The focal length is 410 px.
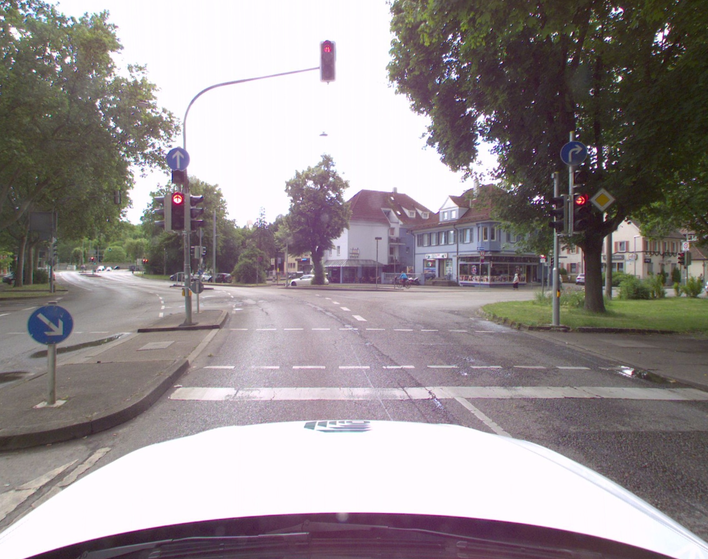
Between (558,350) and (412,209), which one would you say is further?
(412,209)

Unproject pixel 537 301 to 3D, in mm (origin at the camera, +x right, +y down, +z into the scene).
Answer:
(8954, 1030, 20532)

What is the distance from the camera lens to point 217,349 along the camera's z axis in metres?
7.60

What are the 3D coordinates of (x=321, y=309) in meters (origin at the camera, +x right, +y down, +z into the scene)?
(-1.29, 1.12, 15.37)

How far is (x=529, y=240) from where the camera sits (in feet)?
48.1

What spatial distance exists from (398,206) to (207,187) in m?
33.6

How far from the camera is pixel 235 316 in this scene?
43.1 feet

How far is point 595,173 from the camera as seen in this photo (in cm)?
1635

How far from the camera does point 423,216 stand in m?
63.7

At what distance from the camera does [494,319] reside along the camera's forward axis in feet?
42.9

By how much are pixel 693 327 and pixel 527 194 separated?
21.1 feet

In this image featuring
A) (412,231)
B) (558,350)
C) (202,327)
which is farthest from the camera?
(412,231)

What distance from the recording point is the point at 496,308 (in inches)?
642

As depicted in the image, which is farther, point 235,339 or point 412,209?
point 412,209

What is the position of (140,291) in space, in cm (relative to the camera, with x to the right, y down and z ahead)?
(-1561, 85, 2874)

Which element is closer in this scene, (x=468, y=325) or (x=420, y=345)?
(x=420, y=345)

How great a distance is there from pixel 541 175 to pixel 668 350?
25.7 feet

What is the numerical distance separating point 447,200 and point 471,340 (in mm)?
43152

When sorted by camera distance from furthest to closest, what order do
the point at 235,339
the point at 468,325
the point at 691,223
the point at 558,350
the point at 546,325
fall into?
the point at 691,223, the point at 468,325, the point at 546,325, the point at 235,339, the point at 558,350

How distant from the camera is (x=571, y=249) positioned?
13.6 metres

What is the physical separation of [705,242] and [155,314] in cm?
2977

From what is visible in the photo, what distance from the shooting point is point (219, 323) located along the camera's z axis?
33.8ft

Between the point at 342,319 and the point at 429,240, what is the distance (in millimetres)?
41751
